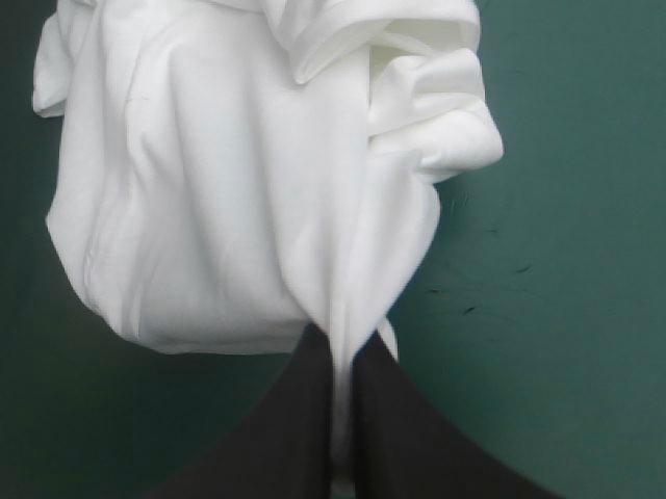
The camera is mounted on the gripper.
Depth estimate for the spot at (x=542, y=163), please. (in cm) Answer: 26.1 centimeters.
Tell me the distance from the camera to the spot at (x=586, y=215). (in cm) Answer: 25.2 centimeters.
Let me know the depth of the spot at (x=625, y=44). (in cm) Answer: 26.4 centimeters.
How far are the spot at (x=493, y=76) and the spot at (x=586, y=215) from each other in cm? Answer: 8.6 centimeters.
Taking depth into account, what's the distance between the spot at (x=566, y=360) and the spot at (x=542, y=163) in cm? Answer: 9.6 centimeters.
